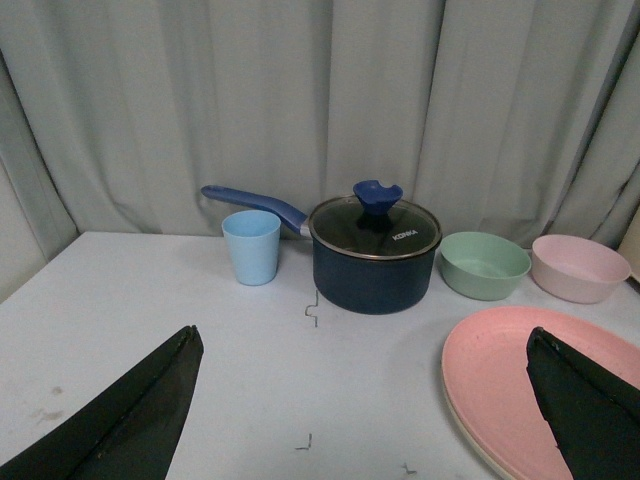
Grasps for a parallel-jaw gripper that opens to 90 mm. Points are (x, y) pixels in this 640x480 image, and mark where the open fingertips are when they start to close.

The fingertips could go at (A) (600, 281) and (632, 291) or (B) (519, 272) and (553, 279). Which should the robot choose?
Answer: A

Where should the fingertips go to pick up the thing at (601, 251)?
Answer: [[590, 272], [636, 282]]

